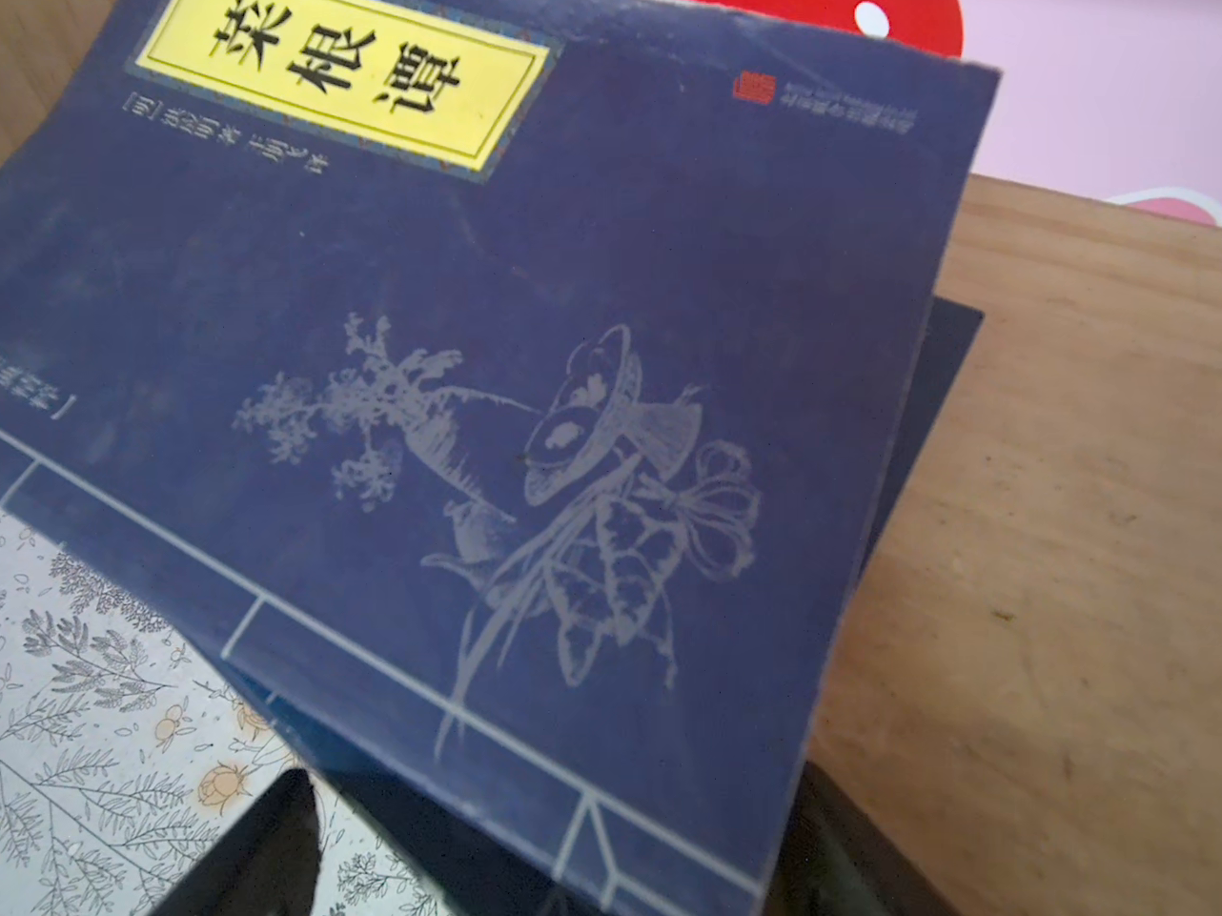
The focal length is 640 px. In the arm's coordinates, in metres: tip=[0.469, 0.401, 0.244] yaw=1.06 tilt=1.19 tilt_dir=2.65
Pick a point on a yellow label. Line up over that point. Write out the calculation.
Yellow label: pixel (347, 61)
Where the gripper would land: (553, 810)
Offset right in the image ~ -0.038 m
Offset up in the image ~ 0.117 m
Image right, in the arm's axes = (cos(yaw), sin(yaw)) = (cos(1.06), sin(1.06)) = (0.489, 0.872)
Image up, in the arm's axes = (-sin(yaw), cos(yaw)) = (-0.872, 0.489)
Move = offset right * image right + offset up * image up = -0.038 * (0.489, 0.872) + 0.117 * (-0.872, 0.489) = (-0.121, 0.024) m
Goal = tip + move = (0.469, 0.401) + (-0.121, 0.024) = (0.348, 0.425) m
Distance to move = sqrt((-0.121)**2 + 0.024**2) = 0.123 m
Lined up before moving (within 0.02 m)? 0.123 >= 0.02, so no
